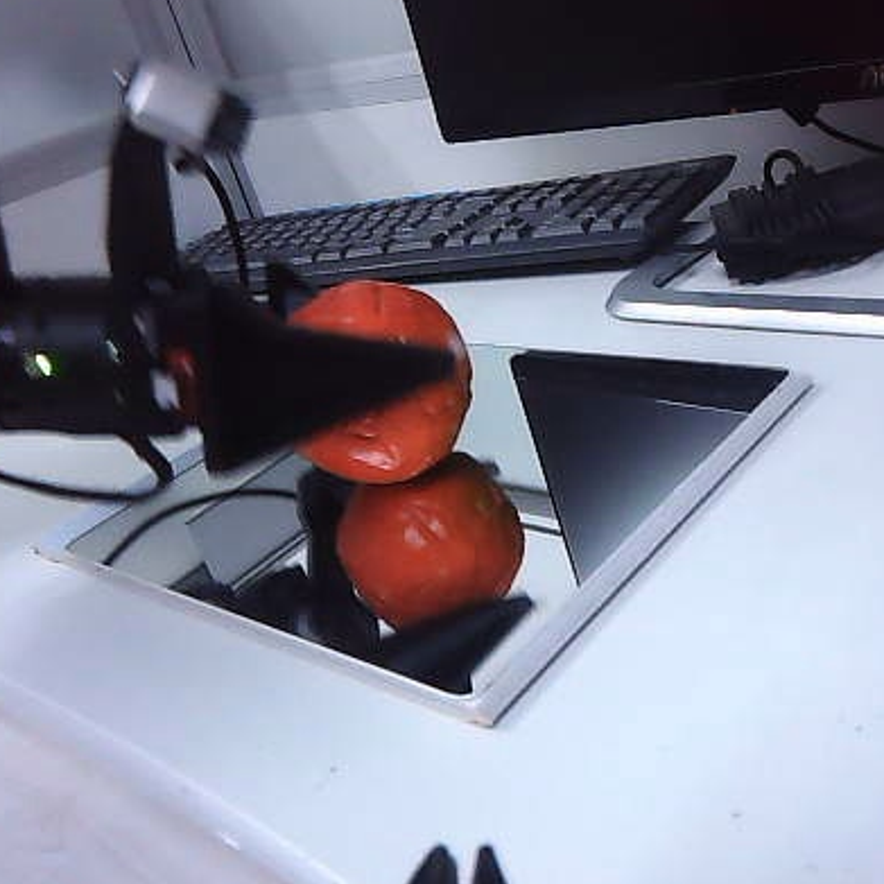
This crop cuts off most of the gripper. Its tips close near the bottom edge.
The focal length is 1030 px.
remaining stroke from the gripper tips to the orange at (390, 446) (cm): 24.7
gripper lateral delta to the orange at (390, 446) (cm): 5.6 to the left
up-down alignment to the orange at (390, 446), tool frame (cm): 10.0 down
